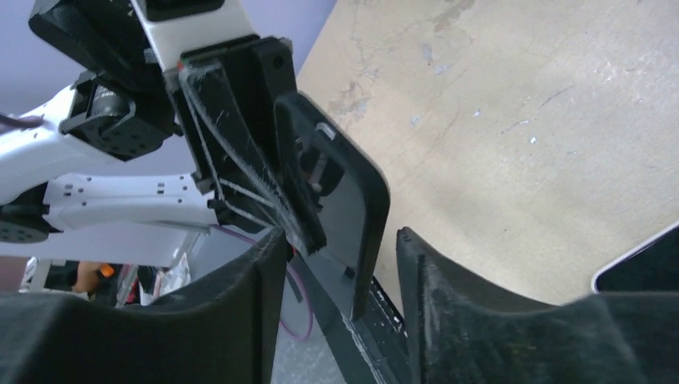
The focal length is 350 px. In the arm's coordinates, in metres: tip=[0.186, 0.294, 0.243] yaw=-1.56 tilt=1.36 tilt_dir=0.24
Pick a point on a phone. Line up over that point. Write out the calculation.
Phone: pixel (642, 271)
Spot straight below the gripper: (359, 237)
Offset right in the image: about 0.069 m
Offset up in the image: about -0.003 m
Image right, in the arm's axes = (cos(yaw), sin(yaw)) = (cos(-1.56), sin(-1.56)) = (0.011, -1.000)
Image up, in the arm's axes = (-sin(yaw), cos(yaw)) = (1.000, 0.011)
Move = offset right * image right + offset up * image up = 0.069 * (0.011, -1.000) + (-0.003) * (1.000, 0.011) = (-0.002, -0.069) m
New position = tip + move = (0.186, 0.294) + (-0.002, -0.069) = (0.184, 0.225) m
Distance to move = sqrt((-0.002)^2 + (-0.069)^2) = 0.069 m
Lined up before moving (within 0.02 m)? 0.069 >= 0.02, so no
